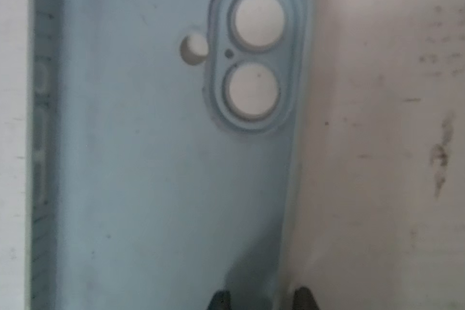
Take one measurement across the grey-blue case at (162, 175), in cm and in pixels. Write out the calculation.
Actual size ≈ 7.8 cm
Edge pixels: (28, 173), (296, 178)
Apparent size = √((296 - 28)² + (178 - 173)²) = 268 px
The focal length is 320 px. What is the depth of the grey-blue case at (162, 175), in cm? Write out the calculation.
Depth = focal length · actual size / apparent size = 320 · 7.8 / 268 = 9.3 cm
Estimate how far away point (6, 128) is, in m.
0.099
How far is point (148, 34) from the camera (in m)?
0.092
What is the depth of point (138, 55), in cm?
9.3
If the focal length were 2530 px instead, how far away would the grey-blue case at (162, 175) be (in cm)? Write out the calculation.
Depth = focal length · actual size / apparent size = 2530 · 7.8 / 268 = 73.6 cm
